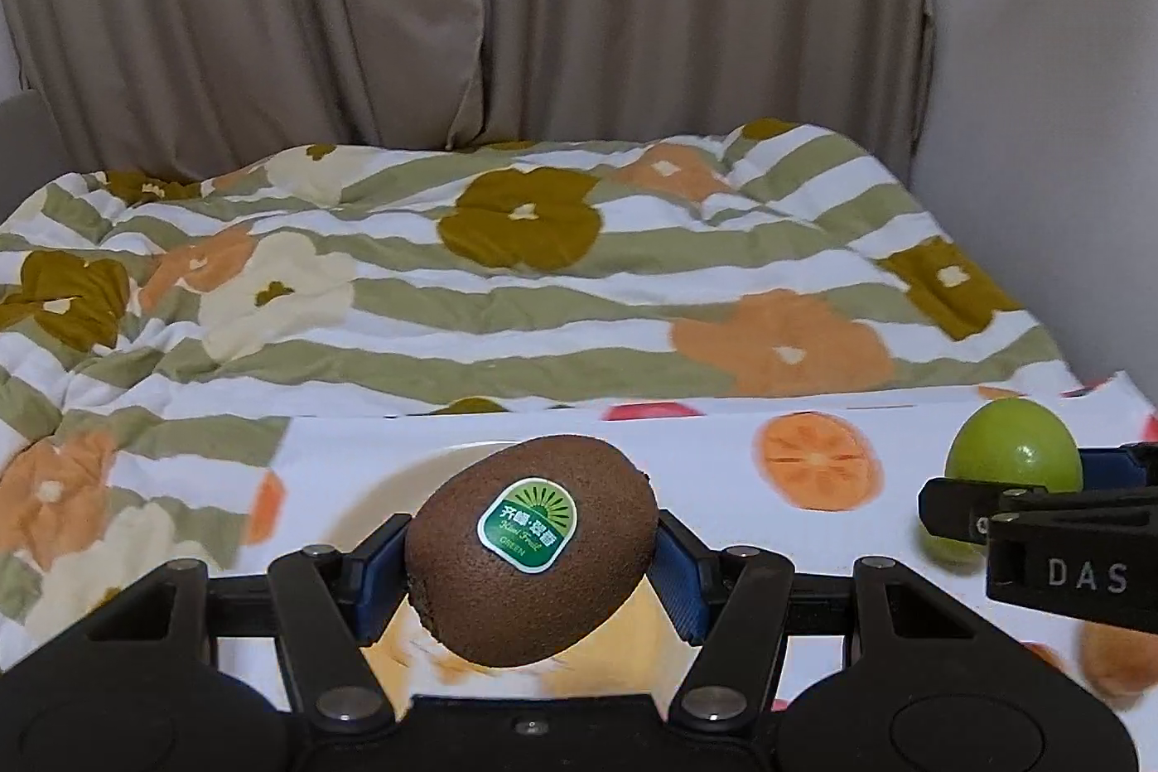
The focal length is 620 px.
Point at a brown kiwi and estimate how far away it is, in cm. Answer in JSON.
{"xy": [532, 561], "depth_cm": 11.9}
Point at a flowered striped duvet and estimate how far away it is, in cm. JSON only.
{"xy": [542, 276], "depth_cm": 86.2}
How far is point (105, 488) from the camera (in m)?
0.60
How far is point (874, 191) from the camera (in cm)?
93.6
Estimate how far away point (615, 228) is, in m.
0.86
